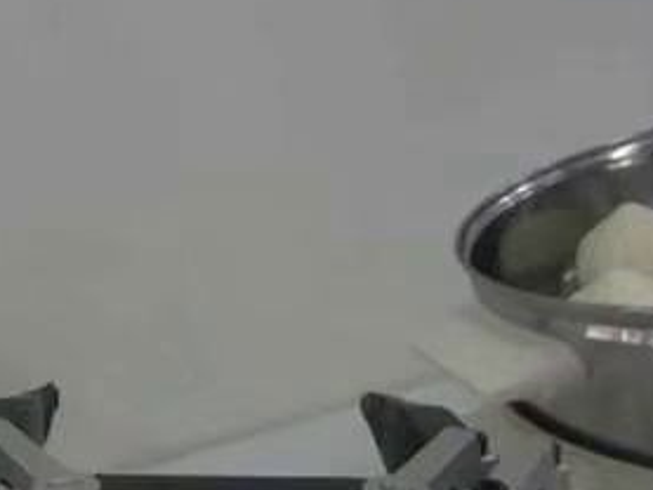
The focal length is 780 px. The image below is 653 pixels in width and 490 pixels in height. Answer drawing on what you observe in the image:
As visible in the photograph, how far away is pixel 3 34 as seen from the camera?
647 millimetres

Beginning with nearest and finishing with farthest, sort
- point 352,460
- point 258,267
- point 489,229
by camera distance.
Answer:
point 489,229 → point 352,460 → point 258,267

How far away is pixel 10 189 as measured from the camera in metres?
0.679

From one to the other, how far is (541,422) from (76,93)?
475 millimetres

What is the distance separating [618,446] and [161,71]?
474 millimetres

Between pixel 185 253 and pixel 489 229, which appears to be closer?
pixel 489 229

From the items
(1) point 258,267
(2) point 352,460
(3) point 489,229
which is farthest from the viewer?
(1) point 258,267

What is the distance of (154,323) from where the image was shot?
726 mm

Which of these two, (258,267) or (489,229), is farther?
(258,267)

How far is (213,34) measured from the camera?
673mm

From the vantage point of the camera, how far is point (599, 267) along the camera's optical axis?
19.54 inches

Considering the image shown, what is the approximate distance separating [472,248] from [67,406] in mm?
452

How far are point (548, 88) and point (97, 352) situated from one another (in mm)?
476

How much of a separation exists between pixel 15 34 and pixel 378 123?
0.335m

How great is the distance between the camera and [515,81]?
2.351 ft

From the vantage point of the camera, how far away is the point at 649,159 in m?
0.541

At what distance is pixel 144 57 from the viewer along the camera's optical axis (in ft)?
2.196

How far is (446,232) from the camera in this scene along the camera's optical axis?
74.4 cm

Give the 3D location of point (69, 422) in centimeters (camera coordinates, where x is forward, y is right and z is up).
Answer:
(73.7, -25.2, -17.5)

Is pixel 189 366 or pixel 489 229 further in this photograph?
pixel 189 366

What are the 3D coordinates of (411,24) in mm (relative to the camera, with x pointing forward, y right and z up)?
(694, 71, 193)

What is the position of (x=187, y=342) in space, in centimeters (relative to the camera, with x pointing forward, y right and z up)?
(73.4, -13.4, -9.3)

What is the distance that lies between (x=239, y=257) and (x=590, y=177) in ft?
1.034
